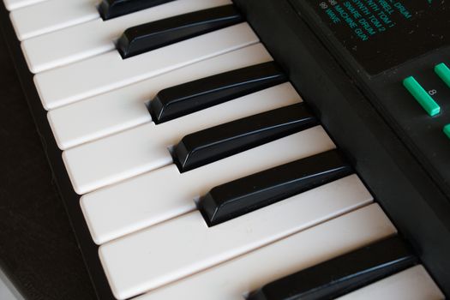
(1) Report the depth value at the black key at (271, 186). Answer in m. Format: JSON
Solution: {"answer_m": 0.288}
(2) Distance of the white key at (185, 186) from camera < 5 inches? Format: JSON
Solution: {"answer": false}
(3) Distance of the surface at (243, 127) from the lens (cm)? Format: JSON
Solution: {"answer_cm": 30.2}
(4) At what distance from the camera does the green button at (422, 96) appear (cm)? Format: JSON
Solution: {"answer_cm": 27.9}
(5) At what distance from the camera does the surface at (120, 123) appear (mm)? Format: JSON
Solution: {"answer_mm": 309}
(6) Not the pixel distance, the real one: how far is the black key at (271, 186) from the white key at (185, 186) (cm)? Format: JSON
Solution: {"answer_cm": 2.6}
